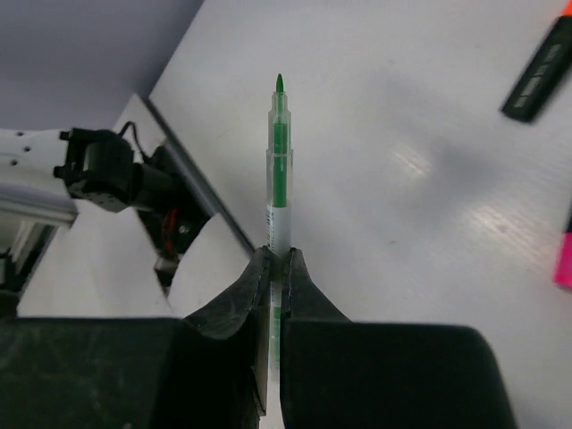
Measured in 3D, the distance from the surface at x=344, y=19 to the surface at x=77, y=345 is 17.1 inches.
From the viewpoint of this photo, the surface at x=344, y=19 is 15.5 inches away.
The camera sees the surface at x=77, y=345 at a depth of 1.3 inches.
The distance from the camera to the surface at x=238, y=54 exceeds that to the surface at x=252, y=316 by 16.9 inches.
